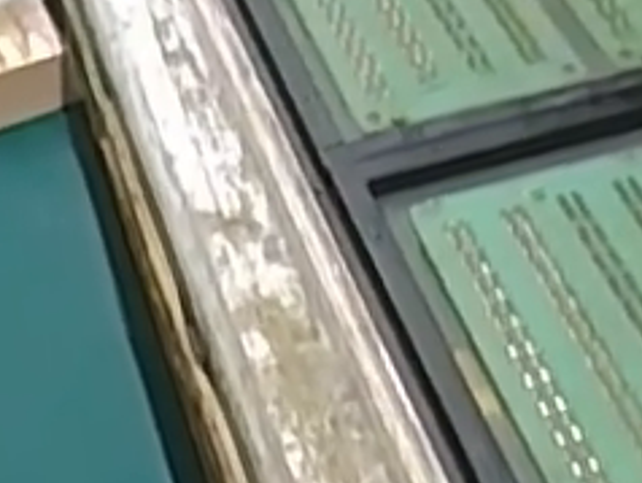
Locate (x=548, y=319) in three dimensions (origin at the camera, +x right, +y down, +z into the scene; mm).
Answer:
(68, 23, 459)

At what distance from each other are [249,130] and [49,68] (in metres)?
0.128

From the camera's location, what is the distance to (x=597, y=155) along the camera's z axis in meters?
0.508

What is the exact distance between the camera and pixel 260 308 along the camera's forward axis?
45.7 cm

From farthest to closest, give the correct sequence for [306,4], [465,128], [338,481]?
[306,4]
[465,128]
[338,481]

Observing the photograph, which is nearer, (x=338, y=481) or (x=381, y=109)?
(x=338, y=481)

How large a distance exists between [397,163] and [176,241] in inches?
3.12

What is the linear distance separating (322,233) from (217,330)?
0.174 feet

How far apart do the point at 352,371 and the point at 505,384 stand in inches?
1.81

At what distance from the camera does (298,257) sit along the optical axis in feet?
1.540

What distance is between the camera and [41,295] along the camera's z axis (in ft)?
1.886

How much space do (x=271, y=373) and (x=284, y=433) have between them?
0.067 ft

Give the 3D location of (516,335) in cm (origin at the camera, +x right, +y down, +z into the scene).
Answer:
(5.8, 2.8, 45.8)

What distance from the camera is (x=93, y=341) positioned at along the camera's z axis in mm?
569

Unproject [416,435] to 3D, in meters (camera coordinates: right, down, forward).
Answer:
(0.027, 0.054, 0.428)

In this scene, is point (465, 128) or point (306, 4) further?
point (306, 4)

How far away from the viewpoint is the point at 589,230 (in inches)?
19.24

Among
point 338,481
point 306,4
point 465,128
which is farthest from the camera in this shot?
point 306,4

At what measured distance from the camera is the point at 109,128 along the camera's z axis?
1.732 ft

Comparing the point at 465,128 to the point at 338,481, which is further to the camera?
the point at 465,128

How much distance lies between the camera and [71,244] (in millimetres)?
582

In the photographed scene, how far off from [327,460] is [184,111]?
0.491ft

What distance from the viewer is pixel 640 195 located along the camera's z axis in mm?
499
